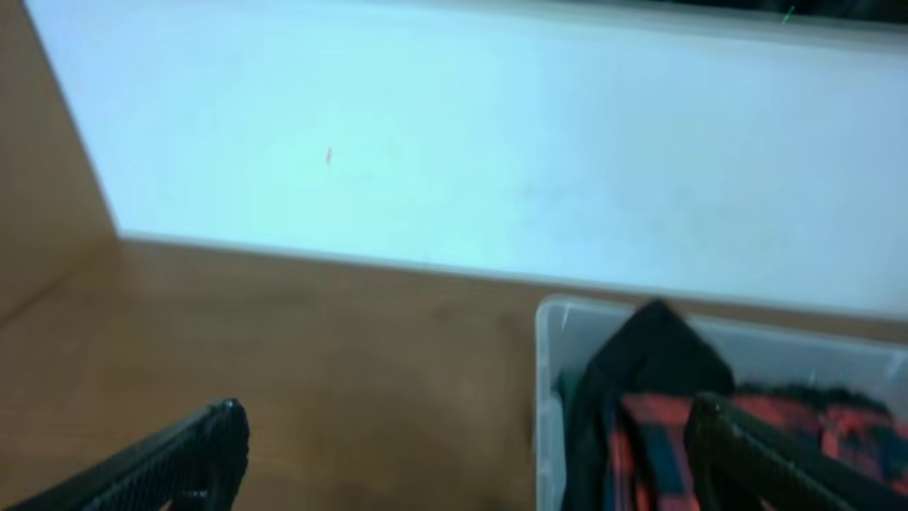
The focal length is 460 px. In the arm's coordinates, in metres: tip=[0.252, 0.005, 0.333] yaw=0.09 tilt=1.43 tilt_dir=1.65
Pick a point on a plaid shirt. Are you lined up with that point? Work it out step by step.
Plaid shirt: at (859, 437)
Spot straight below the gripper: below the picture
Offset right in the picture ~ 0.328 m
Offset up in the picture ~ 0.153 m
Picture right, in the arm's axes = (cos(yaw), sin(yaw)) = (cos(0.09), sin(0.09)) = (0.996, 0.090)
Picture up, in the arm's axes = (-sin(yaw), cos(yaw)) = (-0.090, 0.996)
Move = offset right * picture right + offset up * picture up = 0.328 * (0.996, 0.090) + 0.153 * (-0.090, 0.996) = (0.313, 0.182) m
New position = tip + move = (0.252, 0.005) + (0.313, 0.182) = (0.565, 0.187) m
Length of the move = sqrt(0.313**2 + 0.182**2) = 0.362 m
Lined up (within 0.02 m)? 0.362 >= 0.02, so no
